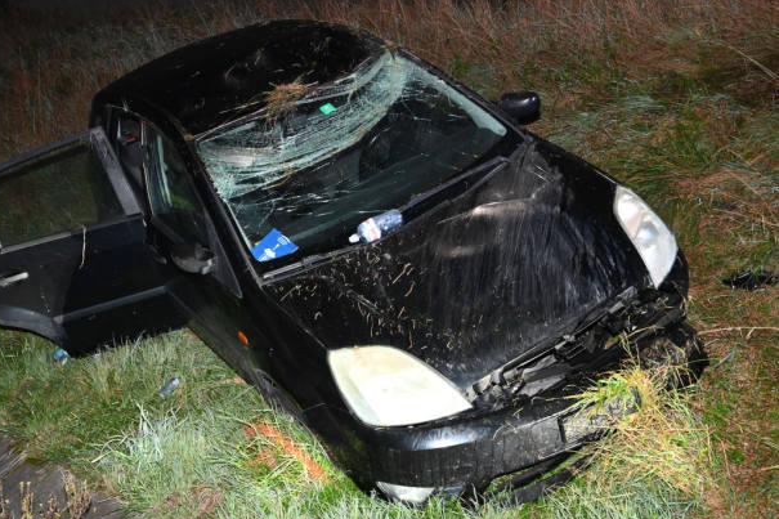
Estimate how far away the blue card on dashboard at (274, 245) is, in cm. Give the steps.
Endpoints: (258, 261), (287, 236)
Real size ≈ 16.0 cm
Size in the image = √((287 − 258)² + (261 − 236)²) = 38 px
Focal length ≈ 810 px
Distance = focal length × real size / size in the image = 810 × 16.0 / 38 = 341.1 cm
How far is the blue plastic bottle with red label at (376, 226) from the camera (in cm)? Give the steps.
Endpoints: (348, 239), (403, 217)
Real size ≈ 24.8 cm
Size in the image = √((403 − 348)² + (239 − 217)²) = 59 px
Distance = focal length × real size / size in the image = 810 × 24.8 / 59 = 340.5 cm
